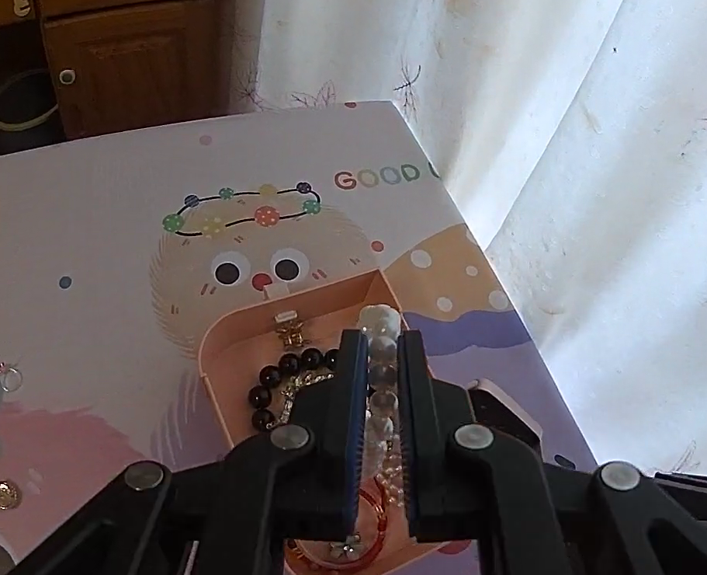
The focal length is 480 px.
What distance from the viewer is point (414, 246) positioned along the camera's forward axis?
15.68 inches

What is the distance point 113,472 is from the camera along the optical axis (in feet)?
0.871

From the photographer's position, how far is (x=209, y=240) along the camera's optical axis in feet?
1.192

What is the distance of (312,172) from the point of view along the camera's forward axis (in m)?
0.418

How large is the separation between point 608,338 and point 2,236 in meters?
0.486

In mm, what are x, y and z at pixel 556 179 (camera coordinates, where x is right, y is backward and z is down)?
(129, -277, -66)

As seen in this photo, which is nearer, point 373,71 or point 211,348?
point 211,348

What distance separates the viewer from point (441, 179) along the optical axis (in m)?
0.446

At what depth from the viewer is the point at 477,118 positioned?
37.0 cm

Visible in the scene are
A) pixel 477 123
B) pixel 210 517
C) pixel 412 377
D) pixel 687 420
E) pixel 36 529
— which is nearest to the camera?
pixel 210 517

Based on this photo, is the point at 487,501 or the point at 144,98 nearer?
the point at 487,501

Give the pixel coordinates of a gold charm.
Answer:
(6, 494)

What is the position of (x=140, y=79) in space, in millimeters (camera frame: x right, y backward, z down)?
(-440, -829, -401)

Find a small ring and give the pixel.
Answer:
[11,378]

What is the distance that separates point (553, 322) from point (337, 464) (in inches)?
12.31

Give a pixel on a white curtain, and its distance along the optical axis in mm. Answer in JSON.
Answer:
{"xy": [630, 35], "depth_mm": 185}

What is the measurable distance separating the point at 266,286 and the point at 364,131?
20.0cm

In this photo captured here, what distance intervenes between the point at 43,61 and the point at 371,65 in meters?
0.673

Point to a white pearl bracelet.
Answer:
(382,324)

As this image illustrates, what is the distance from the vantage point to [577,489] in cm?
6.9

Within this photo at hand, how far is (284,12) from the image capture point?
1.573ft
